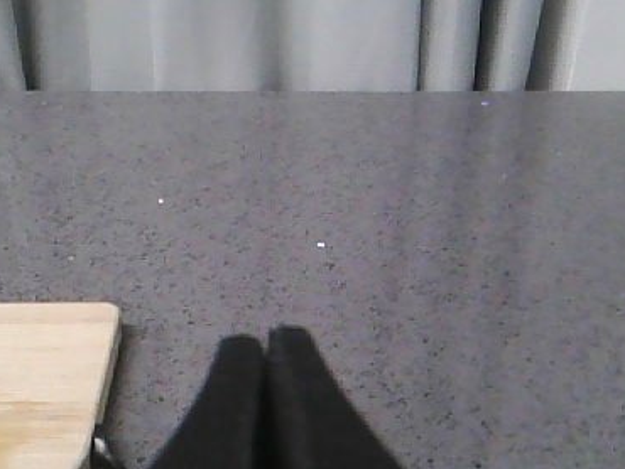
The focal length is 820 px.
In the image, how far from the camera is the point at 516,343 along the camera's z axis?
444 mm

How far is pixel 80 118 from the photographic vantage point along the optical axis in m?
0.66

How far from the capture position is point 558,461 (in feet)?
1.24

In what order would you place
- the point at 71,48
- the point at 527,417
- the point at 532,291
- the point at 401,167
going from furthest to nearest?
1. the point at 71,48
2. the point at 401,167
3. the point at 532,291
4. the point at 527,417

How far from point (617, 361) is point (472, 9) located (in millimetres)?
365

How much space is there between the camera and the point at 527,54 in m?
0.73

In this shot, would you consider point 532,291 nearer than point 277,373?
No

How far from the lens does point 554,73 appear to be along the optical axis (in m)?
0.74

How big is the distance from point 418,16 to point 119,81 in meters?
0.27

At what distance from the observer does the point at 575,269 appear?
0.50 meters

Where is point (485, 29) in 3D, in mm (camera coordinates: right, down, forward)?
(152, -181, 727)

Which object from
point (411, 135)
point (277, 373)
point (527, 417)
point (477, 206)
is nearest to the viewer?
point (277, 373)

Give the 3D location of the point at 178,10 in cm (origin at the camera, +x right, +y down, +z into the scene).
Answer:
(-11.3, -18.8, 67.8)

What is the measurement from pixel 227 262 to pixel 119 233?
3.00 inches

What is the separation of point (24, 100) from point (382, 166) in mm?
311

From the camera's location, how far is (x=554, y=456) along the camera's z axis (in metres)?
0.38

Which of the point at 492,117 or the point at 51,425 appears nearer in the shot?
the point at 51,425

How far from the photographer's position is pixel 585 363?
0.43 m

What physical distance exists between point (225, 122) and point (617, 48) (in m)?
0.35

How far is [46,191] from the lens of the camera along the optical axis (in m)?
0.56

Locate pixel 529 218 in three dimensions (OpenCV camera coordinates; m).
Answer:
(0.142, -0.011, 0.552)

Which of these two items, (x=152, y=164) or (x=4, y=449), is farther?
(x=152, y=164)

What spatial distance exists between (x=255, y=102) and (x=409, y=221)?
216 millimetres
